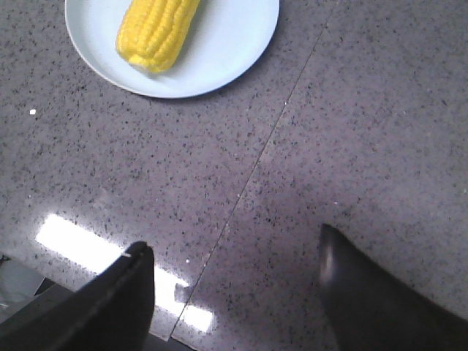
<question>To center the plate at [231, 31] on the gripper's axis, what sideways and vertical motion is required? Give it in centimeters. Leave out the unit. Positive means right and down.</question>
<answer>-0.5, -7.1</answer>
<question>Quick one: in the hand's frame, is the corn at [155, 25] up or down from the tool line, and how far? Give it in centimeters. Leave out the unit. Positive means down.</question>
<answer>-7.5</answer>
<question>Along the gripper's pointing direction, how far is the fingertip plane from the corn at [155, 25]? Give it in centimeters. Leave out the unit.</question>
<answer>20.1</answer>
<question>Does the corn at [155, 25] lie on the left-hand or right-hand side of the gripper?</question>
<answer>left</answer>
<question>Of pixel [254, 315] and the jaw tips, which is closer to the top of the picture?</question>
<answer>the jaw tips</answer>
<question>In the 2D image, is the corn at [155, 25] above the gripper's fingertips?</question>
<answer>yes</answer>
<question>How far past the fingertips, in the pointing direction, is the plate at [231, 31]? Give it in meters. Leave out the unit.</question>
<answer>0.253</answer>
